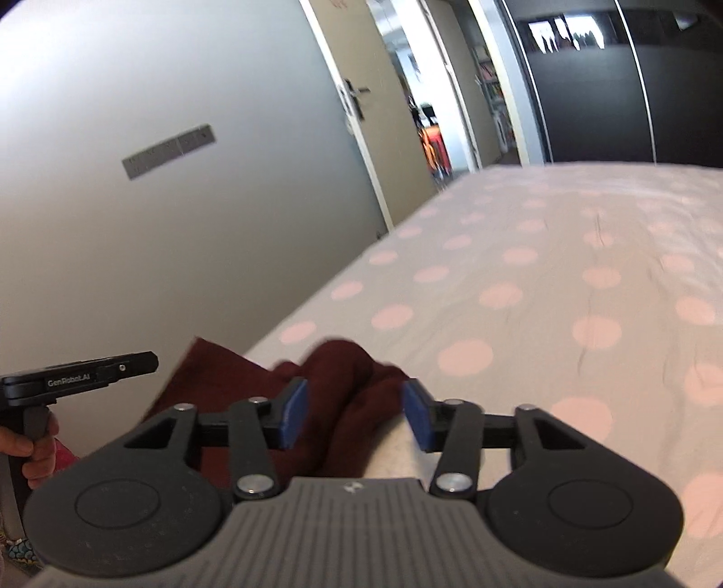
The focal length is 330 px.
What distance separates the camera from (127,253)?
41.66 inches

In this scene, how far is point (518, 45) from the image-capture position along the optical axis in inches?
56.91

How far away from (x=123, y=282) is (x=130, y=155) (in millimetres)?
496

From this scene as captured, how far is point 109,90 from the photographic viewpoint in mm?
859

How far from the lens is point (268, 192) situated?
147.0cm

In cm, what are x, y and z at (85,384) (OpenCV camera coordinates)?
(-23.4, 6.9, 21.7)

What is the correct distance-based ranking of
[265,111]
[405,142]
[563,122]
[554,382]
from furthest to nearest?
[405,142] > [563,122] > [265,111] > [554,382]

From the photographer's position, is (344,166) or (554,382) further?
(344,166)

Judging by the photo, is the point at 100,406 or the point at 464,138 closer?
the point at 100,406

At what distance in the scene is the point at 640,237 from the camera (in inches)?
19.42

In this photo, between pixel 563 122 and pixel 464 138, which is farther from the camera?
pixel 464 138

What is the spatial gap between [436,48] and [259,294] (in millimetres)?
2984

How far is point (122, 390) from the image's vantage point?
41.89 inches

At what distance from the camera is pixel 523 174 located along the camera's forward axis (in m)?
1.07

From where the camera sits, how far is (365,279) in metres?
0.74

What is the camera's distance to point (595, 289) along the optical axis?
0.44 m

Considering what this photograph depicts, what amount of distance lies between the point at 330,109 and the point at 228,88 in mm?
596

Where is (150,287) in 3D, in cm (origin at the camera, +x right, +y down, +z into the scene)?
(-79.4, -6.8, 113.7)

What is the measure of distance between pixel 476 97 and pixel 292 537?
4.12m

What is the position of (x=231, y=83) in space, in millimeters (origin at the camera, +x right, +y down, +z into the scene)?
(-569, -1011, 1232)

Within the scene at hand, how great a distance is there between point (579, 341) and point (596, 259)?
9.05 inches

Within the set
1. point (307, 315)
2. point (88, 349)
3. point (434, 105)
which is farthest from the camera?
point (434, 105)

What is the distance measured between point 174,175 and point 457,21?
3.75 meters
